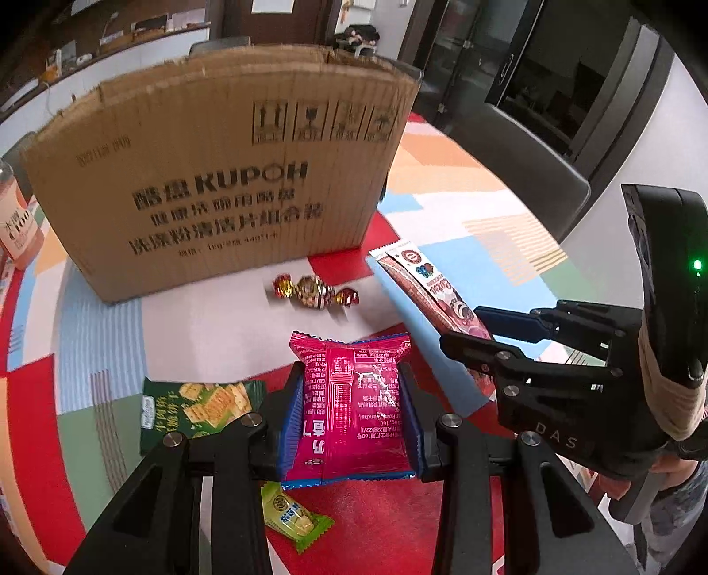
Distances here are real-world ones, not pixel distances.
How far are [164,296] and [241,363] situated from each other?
0.087 meters

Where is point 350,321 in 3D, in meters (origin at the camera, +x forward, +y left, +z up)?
(0.201, 0.000, -0.015)

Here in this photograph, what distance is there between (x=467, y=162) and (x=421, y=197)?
21.6 cm

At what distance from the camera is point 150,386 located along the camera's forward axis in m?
0.132

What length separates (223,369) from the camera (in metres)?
0.161

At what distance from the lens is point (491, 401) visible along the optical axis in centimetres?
18.5

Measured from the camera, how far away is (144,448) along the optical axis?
0.111m

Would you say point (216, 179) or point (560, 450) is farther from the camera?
point (216, 179)

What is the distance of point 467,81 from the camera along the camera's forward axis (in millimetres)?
1097

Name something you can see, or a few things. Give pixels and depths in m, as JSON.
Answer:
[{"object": "pink snack packet", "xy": [352, 398], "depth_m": 0.102}]

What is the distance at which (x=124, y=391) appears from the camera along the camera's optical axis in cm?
13.2

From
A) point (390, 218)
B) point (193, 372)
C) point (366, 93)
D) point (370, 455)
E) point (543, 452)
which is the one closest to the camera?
point (543, 452)

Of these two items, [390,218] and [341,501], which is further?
[390,218]

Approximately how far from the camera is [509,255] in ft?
0.966

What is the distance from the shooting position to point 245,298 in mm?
192

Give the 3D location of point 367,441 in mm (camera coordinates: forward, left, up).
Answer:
(93, -6, -53)

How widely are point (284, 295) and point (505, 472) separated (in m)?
0.170

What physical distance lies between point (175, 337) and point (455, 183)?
15.77 inches
